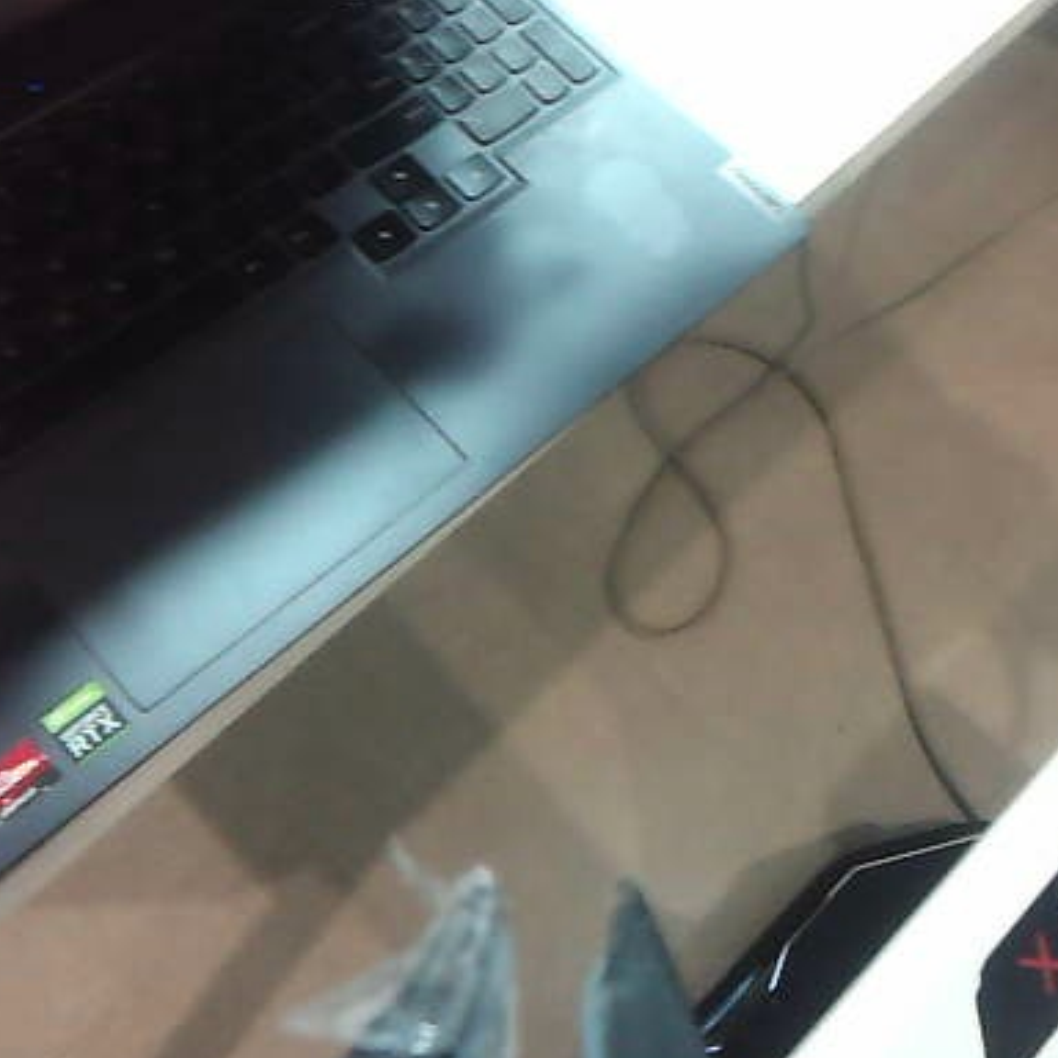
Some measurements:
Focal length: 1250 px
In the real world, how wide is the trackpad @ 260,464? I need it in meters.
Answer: About 0.116 m across.
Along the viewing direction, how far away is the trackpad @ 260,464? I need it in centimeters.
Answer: The camera is 39.5 cm from the trackpad @ 260,464.
